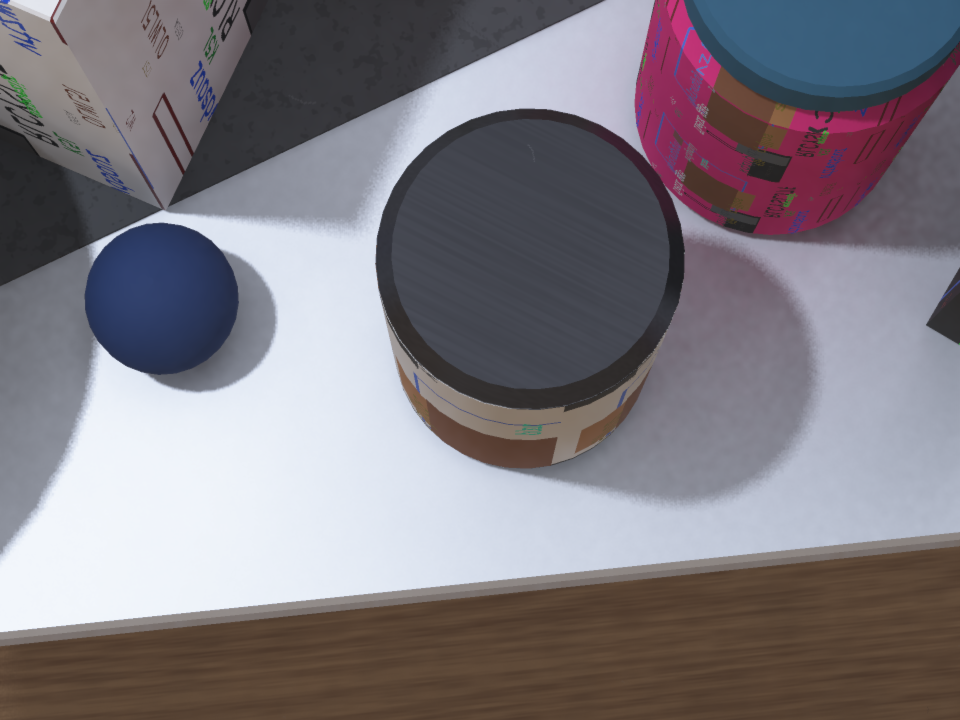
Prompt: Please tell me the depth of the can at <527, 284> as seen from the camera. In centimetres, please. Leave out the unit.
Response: 47.2

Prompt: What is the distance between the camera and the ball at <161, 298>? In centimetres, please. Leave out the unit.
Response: 54.1

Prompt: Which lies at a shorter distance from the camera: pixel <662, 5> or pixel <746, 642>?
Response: pixel <662, 5>

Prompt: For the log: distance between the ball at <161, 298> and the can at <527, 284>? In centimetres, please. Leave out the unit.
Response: 11.9

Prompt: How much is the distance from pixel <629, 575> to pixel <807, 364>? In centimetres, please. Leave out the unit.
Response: 8.0

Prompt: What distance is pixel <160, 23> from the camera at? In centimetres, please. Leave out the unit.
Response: 50.8

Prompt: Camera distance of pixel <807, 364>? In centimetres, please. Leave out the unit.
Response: 58.0

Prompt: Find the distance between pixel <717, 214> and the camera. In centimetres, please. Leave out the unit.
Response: 57.4

